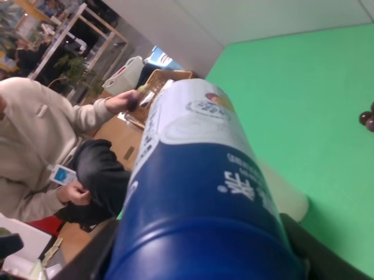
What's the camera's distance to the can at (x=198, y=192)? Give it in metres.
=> 0.09
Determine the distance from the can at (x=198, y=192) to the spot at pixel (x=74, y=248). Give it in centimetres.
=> 285
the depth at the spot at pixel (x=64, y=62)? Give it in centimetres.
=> 398
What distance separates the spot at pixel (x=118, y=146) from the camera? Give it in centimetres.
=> 297
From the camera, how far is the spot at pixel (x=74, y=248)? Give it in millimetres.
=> 2689
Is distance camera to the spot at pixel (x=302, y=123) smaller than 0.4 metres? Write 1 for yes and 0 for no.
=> 0
